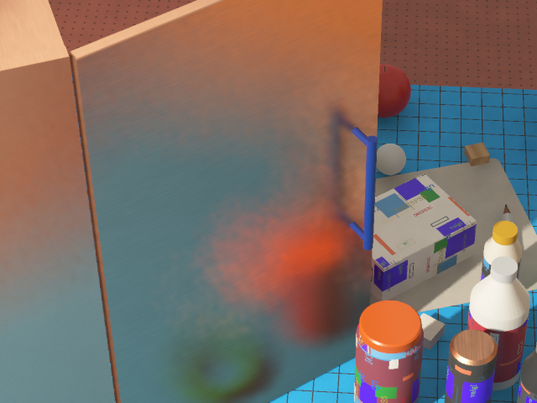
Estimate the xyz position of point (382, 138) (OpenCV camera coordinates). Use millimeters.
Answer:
(159, -87, 2232)

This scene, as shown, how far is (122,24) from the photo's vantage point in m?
3.489

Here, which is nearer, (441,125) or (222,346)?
(222,346)

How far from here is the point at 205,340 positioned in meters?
1.753

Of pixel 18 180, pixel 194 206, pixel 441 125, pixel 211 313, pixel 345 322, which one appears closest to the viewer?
pixel 18 180

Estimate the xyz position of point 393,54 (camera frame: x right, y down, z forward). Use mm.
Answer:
(266, -314, 3400)

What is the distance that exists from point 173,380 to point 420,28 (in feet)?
6.054

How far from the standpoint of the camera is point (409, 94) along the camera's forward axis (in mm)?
2235

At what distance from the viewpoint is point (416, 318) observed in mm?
1803

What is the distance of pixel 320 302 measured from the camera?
6.021 feet

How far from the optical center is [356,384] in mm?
1863

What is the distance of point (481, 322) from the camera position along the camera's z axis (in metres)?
1.837

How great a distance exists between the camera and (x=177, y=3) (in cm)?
353.9

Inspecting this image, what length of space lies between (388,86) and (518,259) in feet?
1.218

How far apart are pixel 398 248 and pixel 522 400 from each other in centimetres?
27.4

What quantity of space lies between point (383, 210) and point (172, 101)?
1.965 feet
